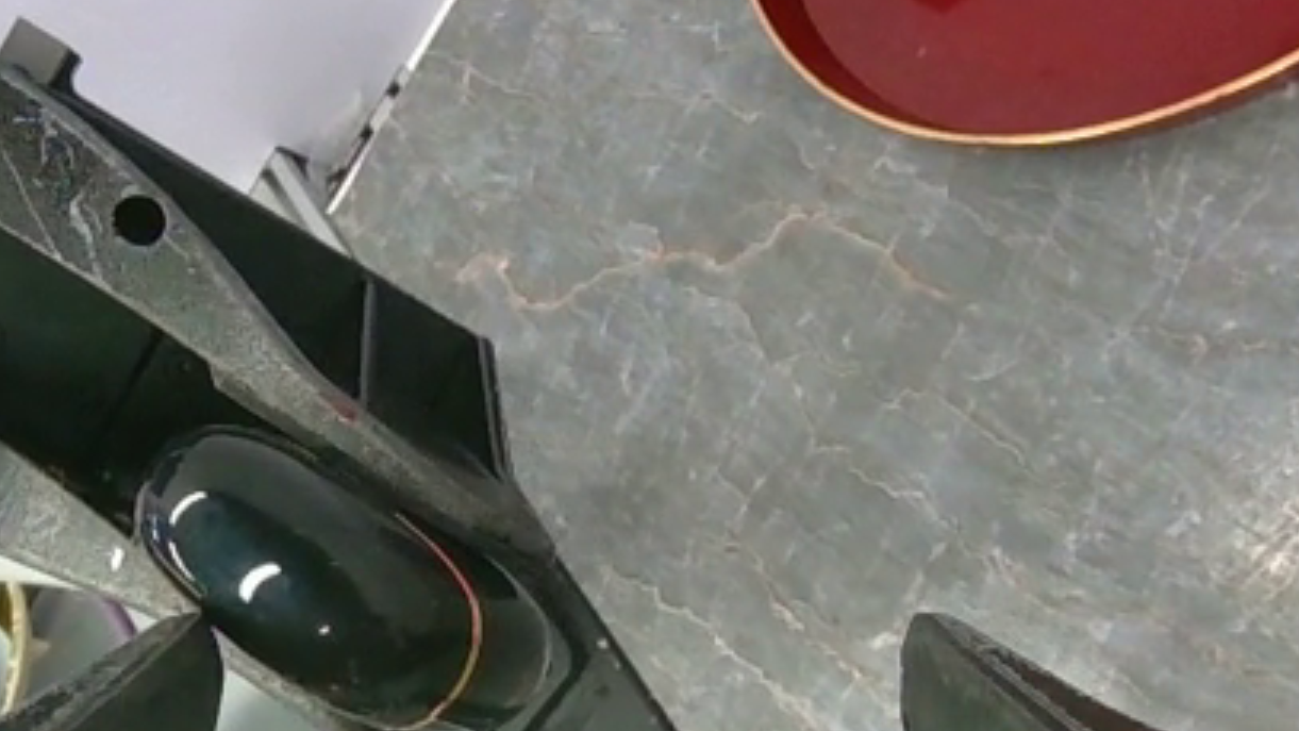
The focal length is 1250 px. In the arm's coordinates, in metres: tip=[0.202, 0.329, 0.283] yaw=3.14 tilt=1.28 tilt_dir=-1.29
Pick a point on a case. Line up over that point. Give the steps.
Case: pixel (320, 585)
Where the gripper would land: (558, 643)
Gap right in the picture ≈ -0.013 m
Gap up in the picture ≈ 0.005 m
Picture right, in the arm's axes = (cos(yaw), sin(yaw)) = (cos(3.14), sin(3.14)) = (-1.000, 0.002)
Picture up, in the arm's axes = (-sin(yaw), cos(yaw)) = (-0.002, -1.000)
Move = gap right * picture right + gap up * picture up = -0.013 * (-1.000, 0.002) + 0.005 * (-0.002, -1.000) = (0.013, -0.005) m
Target = tip + move = (0.202, 0.329) + (0.013, -0.005) = (0.215, 0.324) m
Distance to move = sqrt(0.013^2 + (-0.005)^2) = 0.014 m
Lined up to begin with (within 0.02 m)? 0.014 < 0.02, so yes
